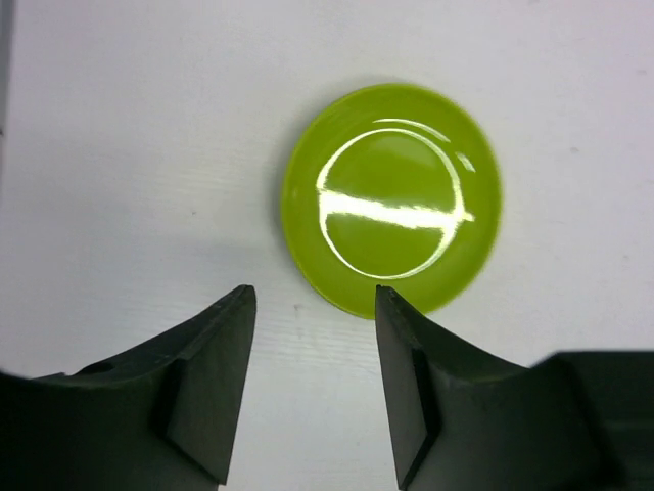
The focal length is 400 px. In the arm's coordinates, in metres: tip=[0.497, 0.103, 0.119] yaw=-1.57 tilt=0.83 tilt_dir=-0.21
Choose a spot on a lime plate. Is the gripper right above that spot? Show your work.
Lime plate: at (391, 194)
Spot straight below the gripper: (281, 262)
Gap right in the picture: about 0.074 m
Gap up in the picture: about 0.045 m
Picture right, in the arm's axes = (cos(yaw), sin(yaw)) = (cos(-1.57), sin(-1.57)) = (0.001, -1.000)
Picture up, in the arm's axes = (-sin(yaw), cos(yaw)) = (1.000, 0.001)
Move = gap right * picture right + gap up * picture up = 0.074 * (0.001, -1.000) + 0.045 * (1.000, 0.001) = (0.045, -0.074) m
Goal = tip + move = (0.497, 0.103) + (0.045, -0.074) = (0.542, 0.029) m
Distance to move = sqrt(0.045^2 + (-0.074)^2) = 0.087 m
Lined up (within 0.02 m)? 0.087 >= 0.02, so no
